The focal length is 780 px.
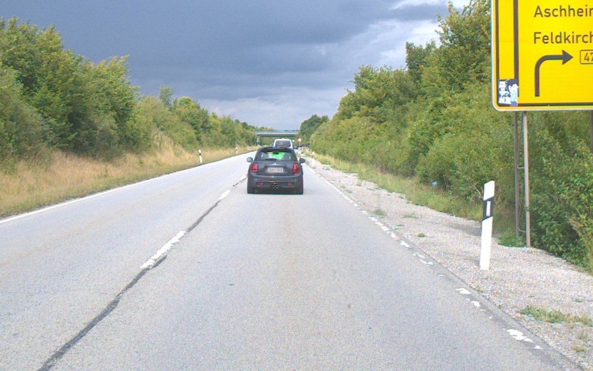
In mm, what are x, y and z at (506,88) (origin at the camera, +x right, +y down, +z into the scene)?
(3451, -1522, 12662)

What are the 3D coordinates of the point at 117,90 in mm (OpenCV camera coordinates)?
(-10887, -5503, 46908)

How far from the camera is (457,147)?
974 inches

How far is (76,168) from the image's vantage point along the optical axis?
3534cm

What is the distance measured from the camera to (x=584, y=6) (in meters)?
12.2

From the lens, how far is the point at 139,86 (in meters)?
57.2

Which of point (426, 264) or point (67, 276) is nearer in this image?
point (67, 276)

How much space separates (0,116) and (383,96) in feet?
115

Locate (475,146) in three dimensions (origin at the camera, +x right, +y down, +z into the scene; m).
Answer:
(5.05, -1.05, 21.84)

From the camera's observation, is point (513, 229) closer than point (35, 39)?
Yes

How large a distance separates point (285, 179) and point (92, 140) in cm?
2119

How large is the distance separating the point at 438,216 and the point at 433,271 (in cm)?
918

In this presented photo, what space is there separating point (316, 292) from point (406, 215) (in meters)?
10.0

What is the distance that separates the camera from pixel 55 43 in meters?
36.1

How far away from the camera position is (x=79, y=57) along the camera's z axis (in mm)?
38781

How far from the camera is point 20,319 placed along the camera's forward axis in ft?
22.0

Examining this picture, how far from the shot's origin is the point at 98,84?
43.7m

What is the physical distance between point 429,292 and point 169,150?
2477 inches

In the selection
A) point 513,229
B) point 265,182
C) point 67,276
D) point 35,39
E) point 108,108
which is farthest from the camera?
point 108,108

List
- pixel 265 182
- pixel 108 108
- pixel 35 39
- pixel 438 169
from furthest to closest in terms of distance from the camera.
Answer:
1. pixel 108 108
2. pixel 35 39
3. pixel 438 169
4. pixel 265 182

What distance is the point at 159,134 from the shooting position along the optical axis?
2854 inches

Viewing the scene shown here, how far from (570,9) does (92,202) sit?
12451 millimetres

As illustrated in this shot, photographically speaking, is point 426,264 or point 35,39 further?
point 35,39
